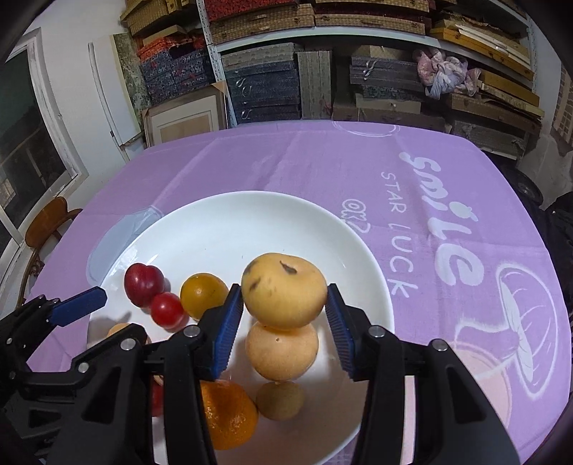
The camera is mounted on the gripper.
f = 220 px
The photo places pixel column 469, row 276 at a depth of 6.1 inches.
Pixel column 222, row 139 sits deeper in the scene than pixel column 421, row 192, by 8.3 inches.
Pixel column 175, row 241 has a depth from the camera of 8.5 inches.
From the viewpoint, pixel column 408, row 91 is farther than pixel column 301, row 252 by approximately 22.9 inches.
